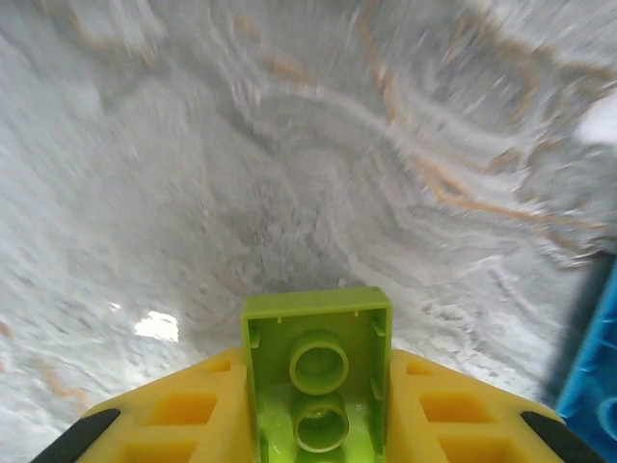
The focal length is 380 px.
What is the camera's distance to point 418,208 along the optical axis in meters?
0.104

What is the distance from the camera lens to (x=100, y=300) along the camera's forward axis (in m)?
0.098

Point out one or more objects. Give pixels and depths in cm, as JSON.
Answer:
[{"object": "lime green lego", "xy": [317, 338], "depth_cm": 8.4}]

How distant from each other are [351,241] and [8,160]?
8.5 centimetres

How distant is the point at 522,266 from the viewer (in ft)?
0.369

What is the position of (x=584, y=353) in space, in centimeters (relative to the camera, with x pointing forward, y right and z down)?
(11.1, 8.1, 3.6)

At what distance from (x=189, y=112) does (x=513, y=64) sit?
8.4 cm

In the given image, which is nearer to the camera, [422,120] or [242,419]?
[242,419]

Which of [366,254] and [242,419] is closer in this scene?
[242,419]

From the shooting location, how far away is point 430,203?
0.104 m

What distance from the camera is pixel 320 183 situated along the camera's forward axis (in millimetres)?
99

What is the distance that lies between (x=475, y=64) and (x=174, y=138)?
0.079 metres

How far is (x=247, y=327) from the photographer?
0.080 meters

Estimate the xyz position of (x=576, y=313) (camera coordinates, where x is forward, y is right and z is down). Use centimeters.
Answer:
(11.9, 8.4, 2.6)

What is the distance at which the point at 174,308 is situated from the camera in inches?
3.97

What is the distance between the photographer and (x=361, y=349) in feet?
0.292

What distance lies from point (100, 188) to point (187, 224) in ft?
0.073

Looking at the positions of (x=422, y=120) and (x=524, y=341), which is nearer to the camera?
(x=422, y=120)
